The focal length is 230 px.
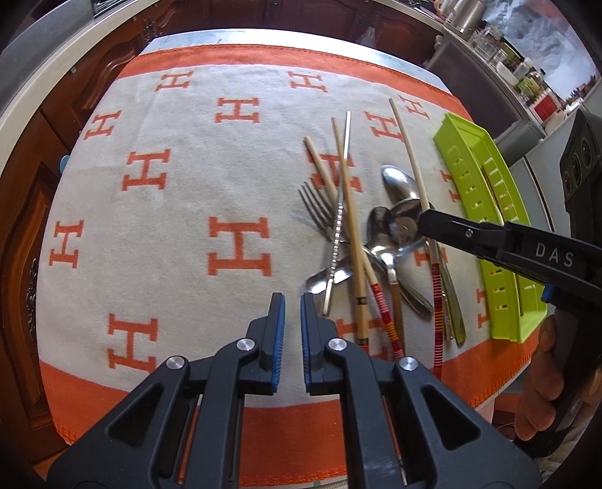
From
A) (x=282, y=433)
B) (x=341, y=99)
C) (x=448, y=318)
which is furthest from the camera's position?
(x=341, y=99)

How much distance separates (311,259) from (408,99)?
0.315 meters

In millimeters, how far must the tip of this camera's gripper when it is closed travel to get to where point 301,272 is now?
39

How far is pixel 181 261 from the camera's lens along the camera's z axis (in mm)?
155

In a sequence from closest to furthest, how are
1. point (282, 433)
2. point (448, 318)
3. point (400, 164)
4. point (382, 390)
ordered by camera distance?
point (382, 390), point (282, 433), point (448, 318), point (400, 164)

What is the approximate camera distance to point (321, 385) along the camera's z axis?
2.58 inches

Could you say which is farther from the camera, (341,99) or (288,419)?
(341,99)

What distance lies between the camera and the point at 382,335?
0.162 meters

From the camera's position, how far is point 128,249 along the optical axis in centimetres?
14.8

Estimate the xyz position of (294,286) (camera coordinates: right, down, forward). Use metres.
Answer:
(0.000, 0.036, 0.164)

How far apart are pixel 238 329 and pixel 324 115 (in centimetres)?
22.8

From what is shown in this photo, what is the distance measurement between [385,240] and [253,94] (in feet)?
0.688

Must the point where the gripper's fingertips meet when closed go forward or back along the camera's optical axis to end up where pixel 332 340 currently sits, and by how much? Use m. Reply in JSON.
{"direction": "back", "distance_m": 0.051}

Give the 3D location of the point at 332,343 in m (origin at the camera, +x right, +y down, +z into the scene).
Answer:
(0.014, 0.040, 0.078)

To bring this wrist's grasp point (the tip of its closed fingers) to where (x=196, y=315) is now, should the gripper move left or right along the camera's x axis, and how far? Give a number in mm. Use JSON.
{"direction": "left", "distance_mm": 68}

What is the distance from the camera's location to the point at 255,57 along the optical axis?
26.0cm

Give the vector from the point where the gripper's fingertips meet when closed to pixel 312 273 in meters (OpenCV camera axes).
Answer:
(0.013, -0.007, 0.039)

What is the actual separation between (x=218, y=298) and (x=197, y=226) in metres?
0.057

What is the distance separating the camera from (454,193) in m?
0.234

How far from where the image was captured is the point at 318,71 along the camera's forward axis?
267 millimetres

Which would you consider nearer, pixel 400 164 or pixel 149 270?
pixel 149 270

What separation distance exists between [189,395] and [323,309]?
0.112 m

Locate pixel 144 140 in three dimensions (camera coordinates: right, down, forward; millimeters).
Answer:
(-151, -97, 183)

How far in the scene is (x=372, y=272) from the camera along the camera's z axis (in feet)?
0.547

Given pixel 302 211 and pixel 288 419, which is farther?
pixel 302 211

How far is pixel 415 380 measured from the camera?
0.182ft

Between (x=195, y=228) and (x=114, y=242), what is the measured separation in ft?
0.245
